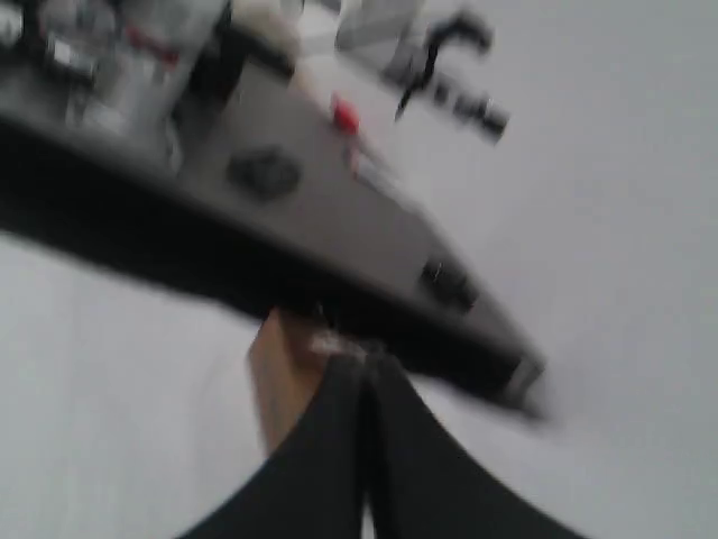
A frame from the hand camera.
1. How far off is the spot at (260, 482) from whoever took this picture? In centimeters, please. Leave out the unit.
7.4
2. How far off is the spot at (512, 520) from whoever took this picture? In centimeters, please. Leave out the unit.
6.3
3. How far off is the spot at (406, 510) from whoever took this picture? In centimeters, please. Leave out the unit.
6.6
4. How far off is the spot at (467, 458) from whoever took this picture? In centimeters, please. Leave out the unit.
7.8
